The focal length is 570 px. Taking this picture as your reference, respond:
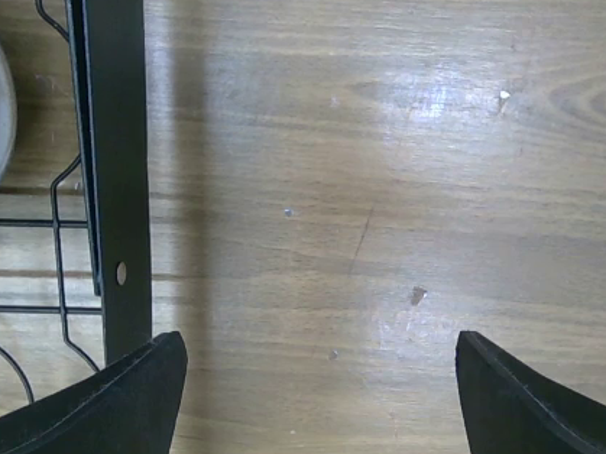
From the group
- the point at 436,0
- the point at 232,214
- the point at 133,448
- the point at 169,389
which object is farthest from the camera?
the point at 232,214

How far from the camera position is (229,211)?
24.5cm

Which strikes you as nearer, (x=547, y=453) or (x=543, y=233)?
(x=547, y=453)

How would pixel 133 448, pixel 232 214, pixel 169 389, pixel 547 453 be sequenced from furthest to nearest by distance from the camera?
pixel 232 214
pixel 169 389
pixel 133 448
pixel 547 453

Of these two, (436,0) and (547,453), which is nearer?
(547,453)

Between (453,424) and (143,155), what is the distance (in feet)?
0.588

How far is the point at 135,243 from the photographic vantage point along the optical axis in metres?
0.208

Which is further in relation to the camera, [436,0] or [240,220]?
[240,220]

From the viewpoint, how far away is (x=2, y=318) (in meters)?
0.262

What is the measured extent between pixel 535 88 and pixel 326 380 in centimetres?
15.4

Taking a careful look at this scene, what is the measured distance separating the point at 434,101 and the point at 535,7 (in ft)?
0.171

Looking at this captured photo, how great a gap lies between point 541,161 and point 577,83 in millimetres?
33

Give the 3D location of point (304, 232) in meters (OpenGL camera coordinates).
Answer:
(0.001, -0.002, -0.245)

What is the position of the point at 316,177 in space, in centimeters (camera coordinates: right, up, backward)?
(0.6, 2.0, -24.0)

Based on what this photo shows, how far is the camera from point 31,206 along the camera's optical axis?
0.251 m

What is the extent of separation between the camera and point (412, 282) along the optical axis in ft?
0.803

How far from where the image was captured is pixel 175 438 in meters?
0.268

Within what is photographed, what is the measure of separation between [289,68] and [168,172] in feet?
0.217

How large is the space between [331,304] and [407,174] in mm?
65

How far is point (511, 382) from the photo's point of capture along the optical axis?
0.100 m

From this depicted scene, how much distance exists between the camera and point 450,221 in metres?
0.239

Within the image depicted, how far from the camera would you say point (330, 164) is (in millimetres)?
238

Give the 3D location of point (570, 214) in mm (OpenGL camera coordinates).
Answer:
(113, 5, -234)
